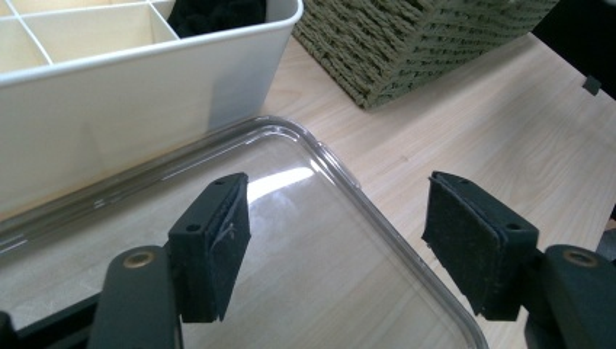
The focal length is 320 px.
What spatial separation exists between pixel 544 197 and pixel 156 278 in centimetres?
31.4

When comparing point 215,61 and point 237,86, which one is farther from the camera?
point 237,86

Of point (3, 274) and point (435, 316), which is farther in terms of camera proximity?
point (435, 316)

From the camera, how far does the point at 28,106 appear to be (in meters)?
0.104

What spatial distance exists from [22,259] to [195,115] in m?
0.098

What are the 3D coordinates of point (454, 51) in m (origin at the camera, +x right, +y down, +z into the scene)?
(0.130, -0.110, 0.281)

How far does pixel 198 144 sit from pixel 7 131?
88 millimetres

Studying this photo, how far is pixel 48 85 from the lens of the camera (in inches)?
4.03

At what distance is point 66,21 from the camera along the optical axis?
0.150 meters

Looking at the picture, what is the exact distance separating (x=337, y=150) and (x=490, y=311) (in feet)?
0.525

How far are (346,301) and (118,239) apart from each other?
118 mm

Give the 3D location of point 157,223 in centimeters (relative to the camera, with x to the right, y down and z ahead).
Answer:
(-7.6, 2.4, 15.9)

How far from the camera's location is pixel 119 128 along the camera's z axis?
14.0cm

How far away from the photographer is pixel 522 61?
0.397 m

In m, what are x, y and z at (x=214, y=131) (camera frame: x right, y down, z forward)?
(-0.058, -0.027, 0.194)

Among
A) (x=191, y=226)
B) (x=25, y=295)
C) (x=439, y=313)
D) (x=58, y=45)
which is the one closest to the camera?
(x=191, y=226)

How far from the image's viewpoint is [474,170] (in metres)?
0.259

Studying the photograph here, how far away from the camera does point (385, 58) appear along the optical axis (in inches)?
8.64

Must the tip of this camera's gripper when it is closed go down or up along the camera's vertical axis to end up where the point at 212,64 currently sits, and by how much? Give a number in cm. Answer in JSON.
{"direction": "up", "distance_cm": 5.8}

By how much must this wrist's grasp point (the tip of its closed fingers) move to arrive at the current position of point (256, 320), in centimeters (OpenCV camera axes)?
(-3.4, 6.2, 3.6)

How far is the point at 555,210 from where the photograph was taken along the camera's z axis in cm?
26.6

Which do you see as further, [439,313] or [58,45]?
[439,313]

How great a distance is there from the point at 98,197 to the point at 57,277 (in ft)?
0.128

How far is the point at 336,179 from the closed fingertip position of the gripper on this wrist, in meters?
0.094

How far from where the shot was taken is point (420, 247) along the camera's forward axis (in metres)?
0.203

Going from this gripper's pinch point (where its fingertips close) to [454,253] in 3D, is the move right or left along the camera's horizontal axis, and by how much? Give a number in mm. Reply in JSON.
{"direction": "right", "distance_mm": 31}

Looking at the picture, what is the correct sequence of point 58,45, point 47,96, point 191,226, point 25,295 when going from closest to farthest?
point 191,226 < point 47,96 < point 25,295 < point 58,45
